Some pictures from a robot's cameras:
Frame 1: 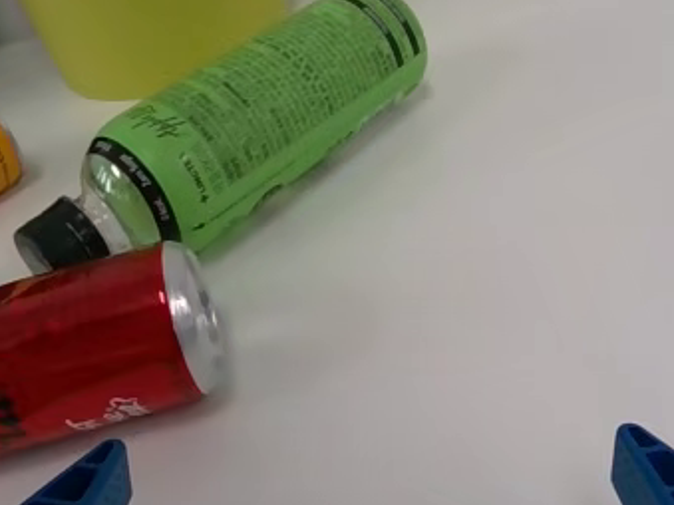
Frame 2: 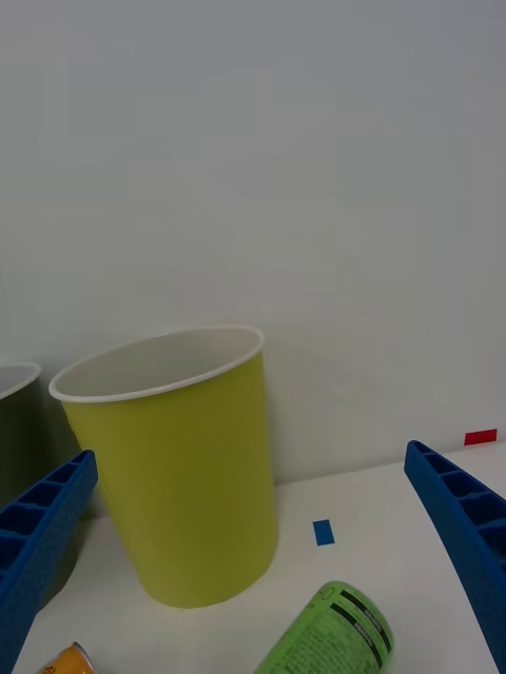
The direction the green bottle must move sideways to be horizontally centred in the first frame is right.
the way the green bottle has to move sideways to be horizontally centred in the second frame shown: left.
